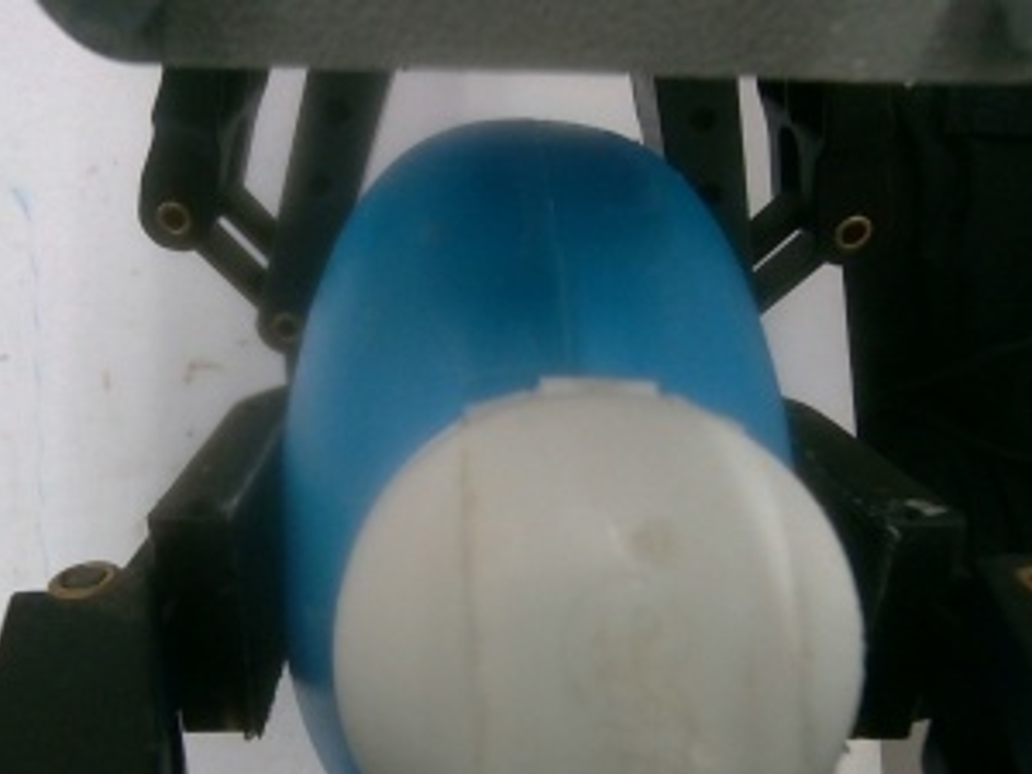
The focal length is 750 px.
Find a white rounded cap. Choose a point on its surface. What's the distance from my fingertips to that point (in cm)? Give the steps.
Where the fingertips would meet: at (511, 455), depth ≈ 11.2 cm
White rounded cap: at (596, 651), depth ≈ 5.5 cm
Forward = object depth − fingertip depth = 5.5 − 11.2 = -5.7 cm
Right of the fingertips ≈ 0.1 cm
Down from the fingertips ≈ 1.1 cm
Distance = √(forward² + right² + down²) = √((-5.7)² + 0.1² + 1.1²) = 5.8 cm
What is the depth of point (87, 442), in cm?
26.7
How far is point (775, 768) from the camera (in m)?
0.056
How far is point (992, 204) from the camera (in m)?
0.365
